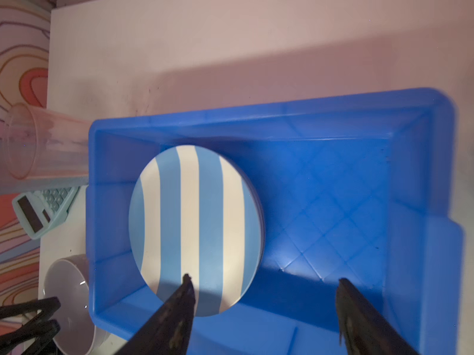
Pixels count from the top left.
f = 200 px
the blue-and-white striped plate at (193, 227) horizontal side vs hand - Left
the pink cup at (44, 147) horizontal side vs hand - Left
gripper-frame vertical shift to the pink cup at (44, 147) - Up: 14 mm
remaining TCP advance to the blue-and-white striped plate at (193, 227) - 140 mm
the pink cup at (44, 147) depth from viewpoint - 223 mm
